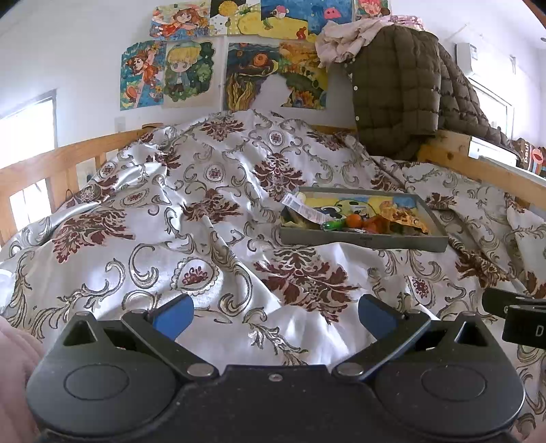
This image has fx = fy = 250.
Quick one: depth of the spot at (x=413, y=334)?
7.2 cm
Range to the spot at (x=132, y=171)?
56.7 cm
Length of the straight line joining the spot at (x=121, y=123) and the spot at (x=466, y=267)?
152.5 cm
